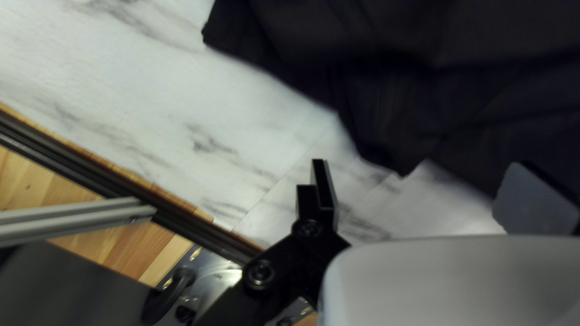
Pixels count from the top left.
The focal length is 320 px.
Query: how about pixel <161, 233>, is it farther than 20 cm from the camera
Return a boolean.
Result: True
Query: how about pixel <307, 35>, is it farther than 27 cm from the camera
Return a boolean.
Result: False
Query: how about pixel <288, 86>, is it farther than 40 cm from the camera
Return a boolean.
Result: False
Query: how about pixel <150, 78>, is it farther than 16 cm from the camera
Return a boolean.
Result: True
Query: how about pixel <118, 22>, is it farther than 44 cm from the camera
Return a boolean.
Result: False
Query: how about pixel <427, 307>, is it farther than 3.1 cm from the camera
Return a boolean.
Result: True
